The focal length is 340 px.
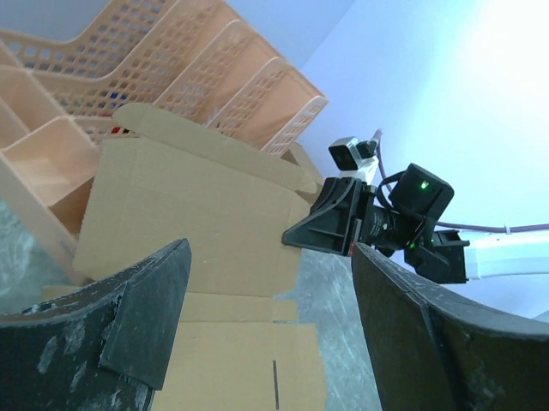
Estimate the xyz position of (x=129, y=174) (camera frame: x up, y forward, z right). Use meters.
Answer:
(0.029, 0.291, -0.125)

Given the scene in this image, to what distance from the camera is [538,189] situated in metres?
0.70

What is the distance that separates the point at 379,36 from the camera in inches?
32.56

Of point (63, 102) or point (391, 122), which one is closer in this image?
point (63, 102)

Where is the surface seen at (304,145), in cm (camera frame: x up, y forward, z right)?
(17.3, 93.8, 8.5)

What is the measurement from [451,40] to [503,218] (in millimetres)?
418

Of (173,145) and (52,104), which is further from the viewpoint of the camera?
(52,104)

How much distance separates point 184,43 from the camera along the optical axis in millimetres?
547

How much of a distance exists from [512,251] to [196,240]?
1.299 ft

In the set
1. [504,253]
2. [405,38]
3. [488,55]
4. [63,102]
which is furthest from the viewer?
[405,38]

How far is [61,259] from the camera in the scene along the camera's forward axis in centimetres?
33.8

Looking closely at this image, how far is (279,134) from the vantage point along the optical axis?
0.46 meters

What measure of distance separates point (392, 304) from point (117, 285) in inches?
3.03

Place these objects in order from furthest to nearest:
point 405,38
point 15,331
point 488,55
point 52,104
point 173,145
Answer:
point 405,38 > point 488,55 > point 52,104 > point 173,145 > point 15,331

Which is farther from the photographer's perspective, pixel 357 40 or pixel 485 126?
pixel 357 40

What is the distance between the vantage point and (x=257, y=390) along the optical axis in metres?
0.35

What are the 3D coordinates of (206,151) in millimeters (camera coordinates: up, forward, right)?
(55, 332, -67)

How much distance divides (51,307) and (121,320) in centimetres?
1.8

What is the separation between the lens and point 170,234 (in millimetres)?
315

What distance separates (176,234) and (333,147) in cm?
25.4

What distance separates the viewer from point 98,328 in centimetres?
7.4

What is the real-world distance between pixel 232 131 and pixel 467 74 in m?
0.56

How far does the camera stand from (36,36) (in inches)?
19.09
